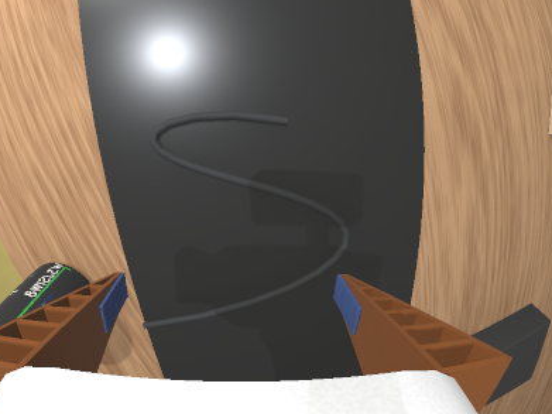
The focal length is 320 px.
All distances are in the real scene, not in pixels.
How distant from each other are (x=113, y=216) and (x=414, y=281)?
0.768ft

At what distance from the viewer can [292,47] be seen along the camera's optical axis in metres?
0.180

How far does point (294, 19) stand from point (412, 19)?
0.083m

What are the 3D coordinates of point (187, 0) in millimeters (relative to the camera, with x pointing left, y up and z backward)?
(48, 128, -163)

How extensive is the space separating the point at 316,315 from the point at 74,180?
20.3 centimetres

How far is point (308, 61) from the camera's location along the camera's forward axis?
184 millimetres

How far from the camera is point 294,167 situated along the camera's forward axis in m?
0.201

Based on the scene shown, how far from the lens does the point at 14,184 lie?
0.581 ft

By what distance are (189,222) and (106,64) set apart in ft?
0.385

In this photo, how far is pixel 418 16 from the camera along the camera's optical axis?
185mm

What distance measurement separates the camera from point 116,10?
158 mm

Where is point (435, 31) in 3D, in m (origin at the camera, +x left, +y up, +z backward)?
(-0.117, 0.128, -0.189)

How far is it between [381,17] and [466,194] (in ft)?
0.471

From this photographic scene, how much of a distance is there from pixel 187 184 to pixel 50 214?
0.346ft

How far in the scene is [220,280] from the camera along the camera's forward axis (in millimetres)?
216

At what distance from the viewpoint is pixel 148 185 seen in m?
0.191

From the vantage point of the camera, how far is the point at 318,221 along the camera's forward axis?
0.698ft

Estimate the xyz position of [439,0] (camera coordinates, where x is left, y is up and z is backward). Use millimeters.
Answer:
(-124, 153, -183)
